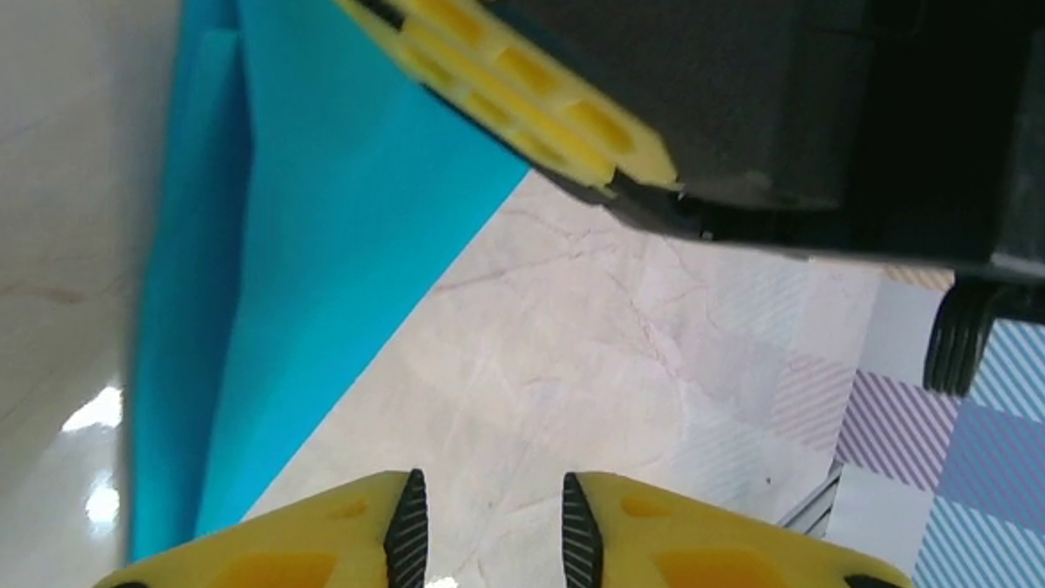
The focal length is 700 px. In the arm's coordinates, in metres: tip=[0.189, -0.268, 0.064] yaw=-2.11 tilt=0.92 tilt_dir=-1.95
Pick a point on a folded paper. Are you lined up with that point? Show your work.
Folded paper: pixel (302, 223)
Where the gripper would land if lowered vertically: (275, 396)
Error right in the image ≈ 0.009 m
Error up in the image ≈ 0.028 m
Image right, in the arm's axes = (cos(yaw), sin(yaw)) = (cos(-2.11), sin(-2.11)) = (-0.513, -0.858)
Image up, in the arm's axes = (-sin(yaw), cos(yaw)) = (0.858, -0.513)
Move = error right × image right + error up × image up = 0.009 × (-0.513, -0.858) + 0.028 × (0.858, -0.513) = (0.019, -0.022) m
Goal = tip + move = (0.189, -0.268) + (0.019, -0.022) = (0.208, -0.290) m
Distance to move = √(0.019² + (-0.022)²) = 0.029 m
Lined up (within 0.02 m)? 0.029 ≥ 0.02, so no
